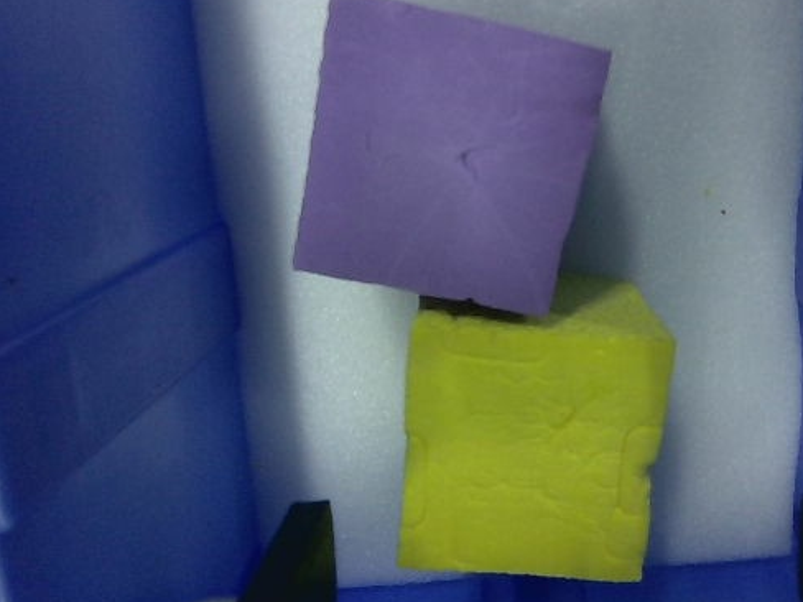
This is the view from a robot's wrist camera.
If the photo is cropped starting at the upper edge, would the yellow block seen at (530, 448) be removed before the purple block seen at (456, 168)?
no
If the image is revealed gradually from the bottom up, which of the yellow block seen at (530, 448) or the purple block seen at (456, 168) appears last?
the purple block
